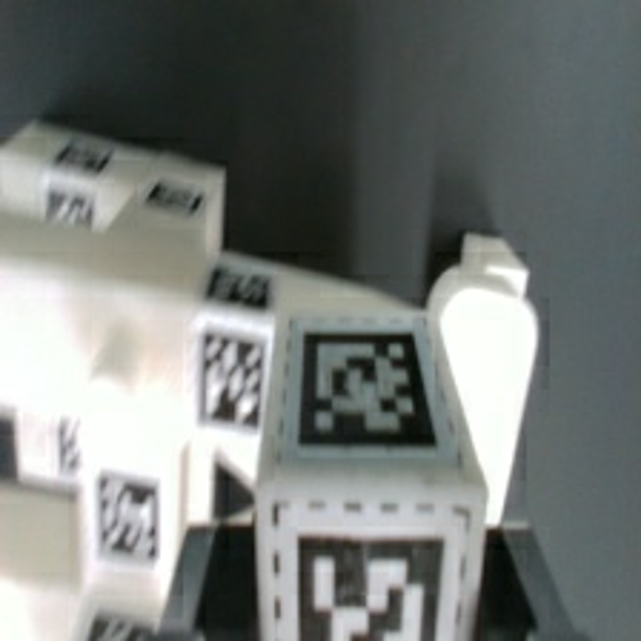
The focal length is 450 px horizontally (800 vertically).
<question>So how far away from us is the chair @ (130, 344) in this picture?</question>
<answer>about 15.8 centimeters</answer>
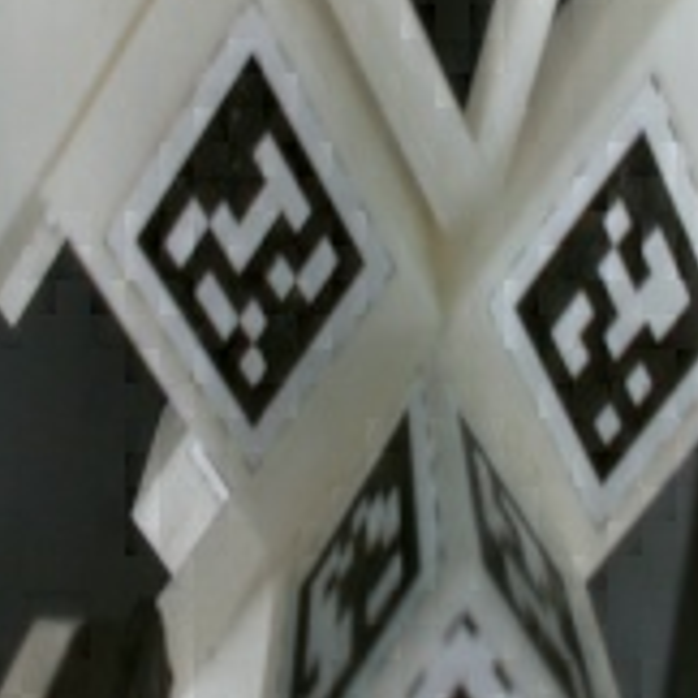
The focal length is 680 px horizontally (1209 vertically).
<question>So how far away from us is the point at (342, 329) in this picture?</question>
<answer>about 9.1 centimeters</answer>
